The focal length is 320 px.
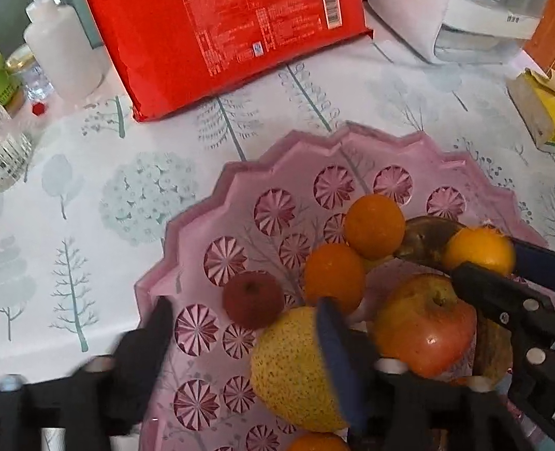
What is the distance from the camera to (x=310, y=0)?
0.825 ft

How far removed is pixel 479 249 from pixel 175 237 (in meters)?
0.151

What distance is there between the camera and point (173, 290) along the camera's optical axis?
0.512ft

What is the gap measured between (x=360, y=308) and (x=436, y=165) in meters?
0.109

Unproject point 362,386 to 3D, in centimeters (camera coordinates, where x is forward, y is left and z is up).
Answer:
(7.5, -2.3, -4.2)

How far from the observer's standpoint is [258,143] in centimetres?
26.7

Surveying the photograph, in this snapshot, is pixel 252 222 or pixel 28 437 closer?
pixel 28 437

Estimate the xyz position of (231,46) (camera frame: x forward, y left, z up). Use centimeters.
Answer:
(24.1, 3.6, 15.4)

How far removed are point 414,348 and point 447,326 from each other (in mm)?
22

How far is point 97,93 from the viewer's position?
29.2 centimetres

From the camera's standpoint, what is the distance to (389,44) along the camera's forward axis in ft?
1.126

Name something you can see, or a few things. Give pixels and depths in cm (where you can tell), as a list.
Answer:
- dark red lychee (253, 299): 17.3 cm
- pink glass plate (192, 229)
- yellow pear (288, 373): 13.6 cm

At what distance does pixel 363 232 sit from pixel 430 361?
0.086 metres

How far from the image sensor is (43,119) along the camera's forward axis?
27.7 cm

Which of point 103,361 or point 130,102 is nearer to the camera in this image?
point 103,361

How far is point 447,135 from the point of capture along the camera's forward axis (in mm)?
286

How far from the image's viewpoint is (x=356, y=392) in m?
0.074

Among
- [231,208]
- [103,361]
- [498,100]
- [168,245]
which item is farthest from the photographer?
[498,100]
